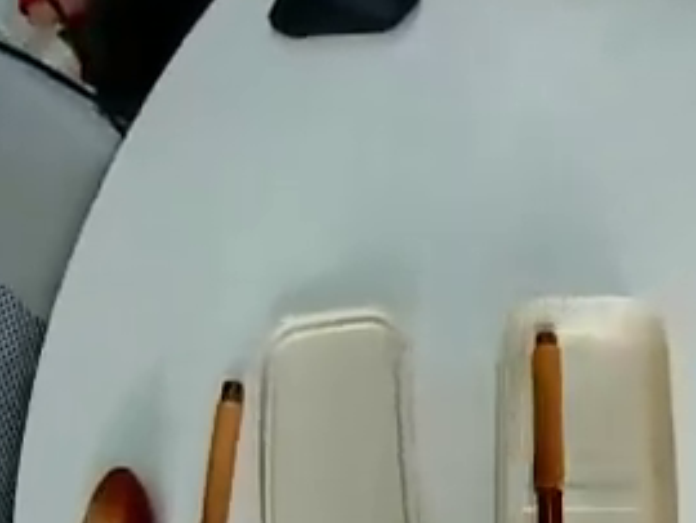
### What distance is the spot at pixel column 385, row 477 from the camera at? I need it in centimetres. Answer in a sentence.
The spot at pixel column 385, row 477 sits 16.7 centimetres from the camera.

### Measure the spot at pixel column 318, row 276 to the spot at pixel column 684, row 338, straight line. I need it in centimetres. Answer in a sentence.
Going straight from the spot at pixel column 318, row 276 to the spot at pixel column 684, row 338 covers 14.2 centimetres.

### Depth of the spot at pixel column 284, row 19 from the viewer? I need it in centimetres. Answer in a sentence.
The z-distance from the camera to the spot at pixel column 284, row 19 is 33.5 centimetres.

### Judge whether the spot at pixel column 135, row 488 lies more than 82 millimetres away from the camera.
Yep.

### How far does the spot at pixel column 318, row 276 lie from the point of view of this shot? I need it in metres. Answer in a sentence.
The z-distance from the camera to the spot at pixel column 318, row 276 is 0.220 metres.

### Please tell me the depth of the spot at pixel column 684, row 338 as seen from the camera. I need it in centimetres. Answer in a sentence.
Along the camera's viewing axis, the spot at pixel column 684, row 338 is 16.5 centimetres out.

